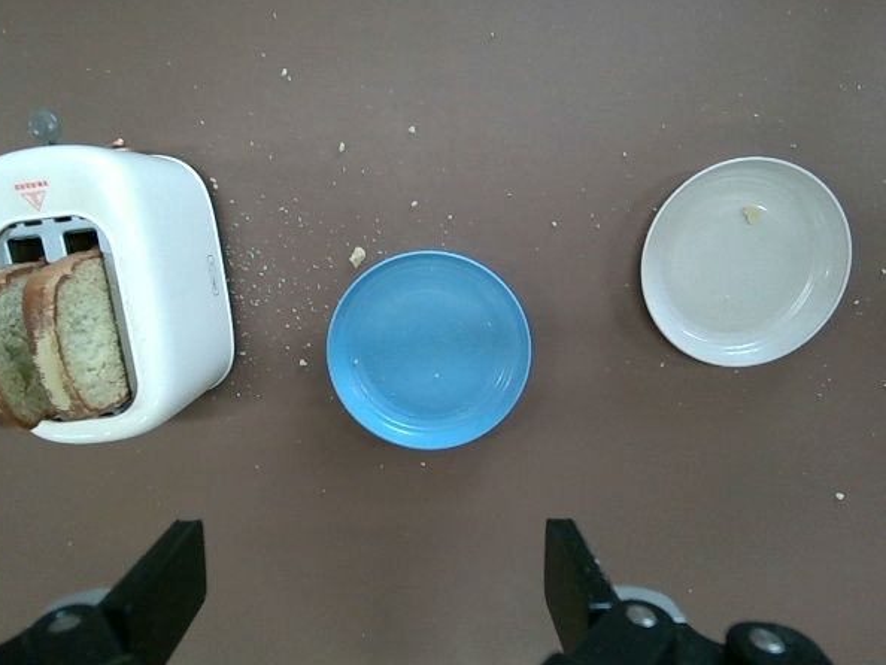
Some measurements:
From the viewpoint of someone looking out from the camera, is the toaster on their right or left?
Left.

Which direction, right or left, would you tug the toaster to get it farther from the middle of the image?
Left.

